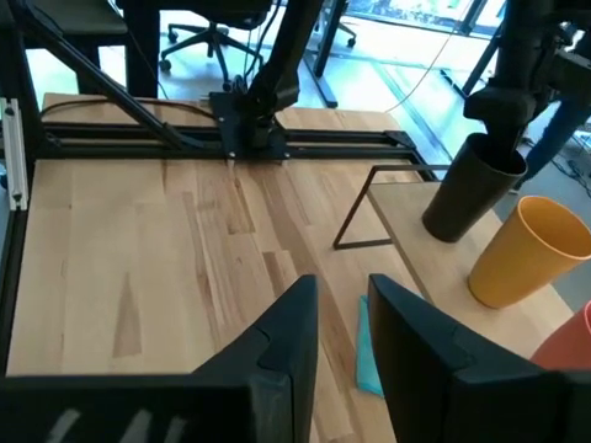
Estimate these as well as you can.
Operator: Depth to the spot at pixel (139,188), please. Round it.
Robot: approximately 27 in
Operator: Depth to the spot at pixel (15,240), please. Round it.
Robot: approximately 22 in
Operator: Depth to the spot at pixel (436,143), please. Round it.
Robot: approximately 115 in
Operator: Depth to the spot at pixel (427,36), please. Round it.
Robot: approximately 182 in
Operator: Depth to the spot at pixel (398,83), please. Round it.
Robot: approximately 138 in
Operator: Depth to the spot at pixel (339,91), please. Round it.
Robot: approximately 122 in
